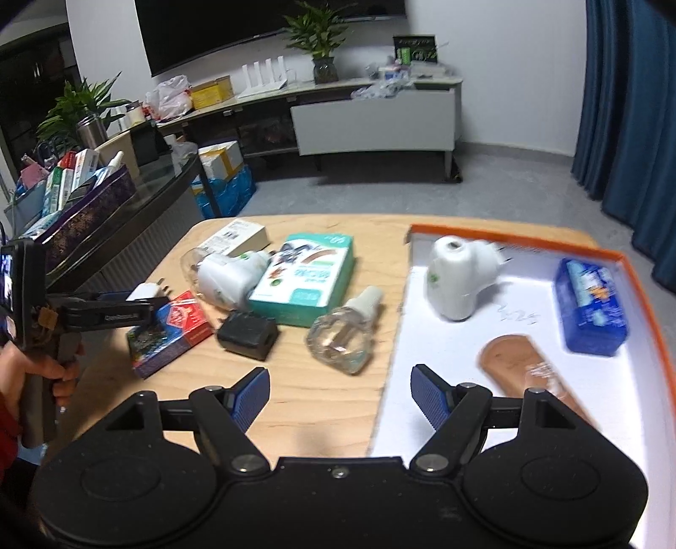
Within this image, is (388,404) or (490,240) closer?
(388,404)

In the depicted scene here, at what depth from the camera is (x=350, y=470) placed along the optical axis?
0.06 meters

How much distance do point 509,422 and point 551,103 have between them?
1.73 meters

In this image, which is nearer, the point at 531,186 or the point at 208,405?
the point at 208,405

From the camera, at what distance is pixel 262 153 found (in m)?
1.27

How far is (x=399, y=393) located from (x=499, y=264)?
0.431ft

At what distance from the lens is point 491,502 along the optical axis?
0.04m

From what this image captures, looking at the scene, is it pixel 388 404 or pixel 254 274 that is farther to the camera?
pixel 254 274

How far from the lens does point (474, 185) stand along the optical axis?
119.1cm

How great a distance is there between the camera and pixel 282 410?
21.5 centimetres

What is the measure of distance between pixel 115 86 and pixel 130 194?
1806mm

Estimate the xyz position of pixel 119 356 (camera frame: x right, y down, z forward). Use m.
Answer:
(-0.236, 0.064, 0.270)

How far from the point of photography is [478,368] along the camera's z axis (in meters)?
0.21

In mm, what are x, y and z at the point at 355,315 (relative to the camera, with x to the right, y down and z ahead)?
(11, 14, 238)

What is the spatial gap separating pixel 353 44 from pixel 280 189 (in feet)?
2.62

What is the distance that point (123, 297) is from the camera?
11.44 inches

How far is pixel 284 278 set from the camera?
272mm

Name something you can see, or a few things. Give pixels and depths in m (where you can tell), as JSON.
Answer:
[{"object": "clear refill bottle", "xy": [344, 334]}, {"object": "blue pack", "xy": [588, 305], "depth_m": 0.196}, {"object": "orange-rimmed white tray", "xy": [423, 338], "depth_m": 0.243}]
